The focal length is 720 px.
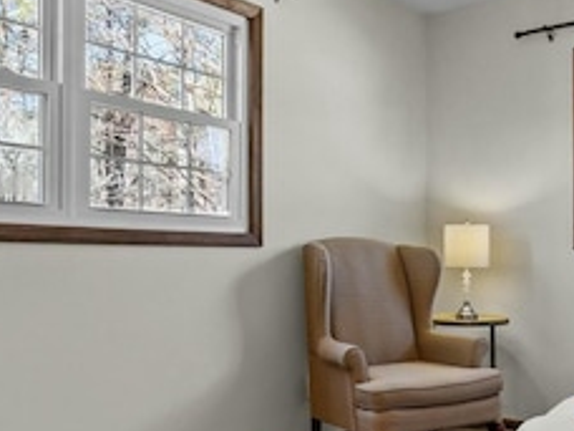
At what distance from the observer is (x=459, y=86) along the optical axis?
4447mm

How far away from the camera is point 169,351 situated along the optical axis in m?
3.03

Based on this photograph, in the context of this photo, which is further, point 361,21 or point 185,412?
point 361,21

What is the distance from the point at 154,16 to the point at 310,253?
49.1 inches

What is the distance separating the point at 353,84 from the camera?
406cm

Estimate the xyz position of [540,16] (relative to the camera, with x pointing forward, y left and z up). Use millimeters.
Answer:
(4103, -1472, 1137)

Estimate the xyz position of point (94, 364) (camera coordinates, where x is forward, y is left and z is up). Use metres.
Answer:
(2.77, 0.71, -0.57)

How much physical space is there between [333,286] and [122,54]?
138cm

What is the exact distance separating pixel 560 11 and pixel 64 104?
9.07 feet

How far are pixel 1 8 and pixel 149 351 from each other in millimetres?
1370

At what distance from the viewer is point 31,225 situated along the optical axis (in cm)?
263

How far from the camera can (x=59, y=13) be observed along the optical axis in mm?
2826

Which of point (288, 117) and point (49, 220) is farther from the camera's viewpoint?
point (288, 117)

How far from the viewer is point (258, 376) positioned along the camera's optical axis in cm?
339

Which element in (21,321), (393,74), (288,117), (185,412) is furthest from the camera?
(393,74)

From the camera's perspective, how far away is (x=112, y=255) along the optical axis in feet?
9.44

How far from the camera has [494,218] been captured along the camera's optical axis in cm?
419

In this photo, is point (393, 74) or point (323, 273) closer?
point (323, 273)

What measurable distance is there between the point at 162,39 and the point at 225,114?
434 millimetres

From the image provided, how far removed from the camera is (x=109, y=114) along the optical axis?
3.02m

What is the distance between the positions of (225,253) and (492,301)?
176 cm

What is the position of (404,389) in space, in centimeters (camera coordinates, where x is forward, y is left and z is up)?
(287, -49, -72)

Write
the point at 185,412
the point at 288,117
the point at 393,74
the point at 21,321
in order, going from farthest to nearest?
the point at 393,74, the point at 288,117, the point at 185,412, the point at 21,321
